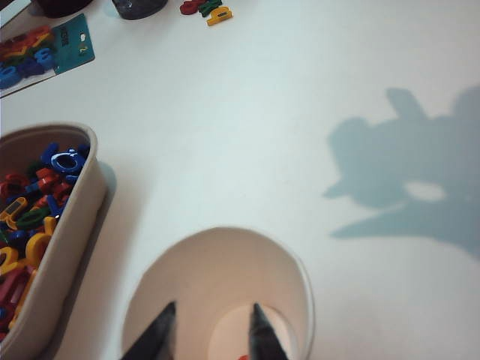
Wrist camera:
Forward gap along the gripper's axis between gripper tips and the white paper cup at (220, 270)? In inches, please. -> 2.3
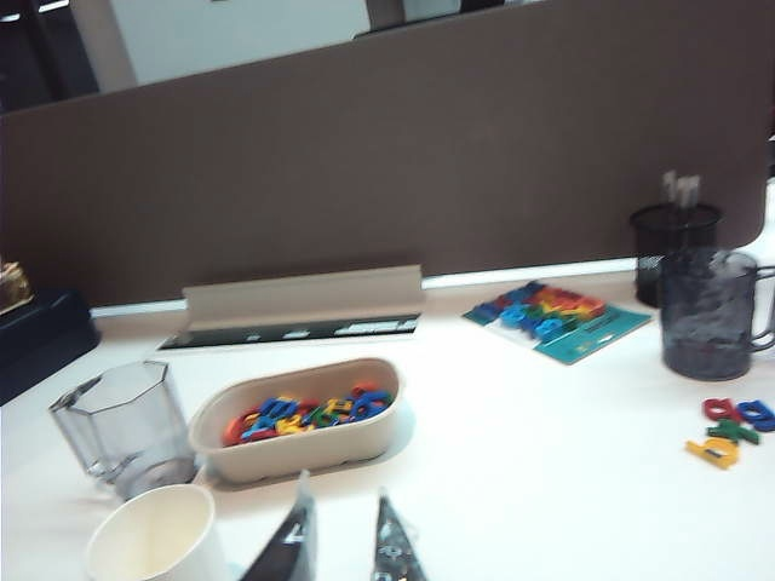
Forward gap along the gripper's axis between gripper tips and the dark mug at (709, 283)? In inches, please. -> 12.8
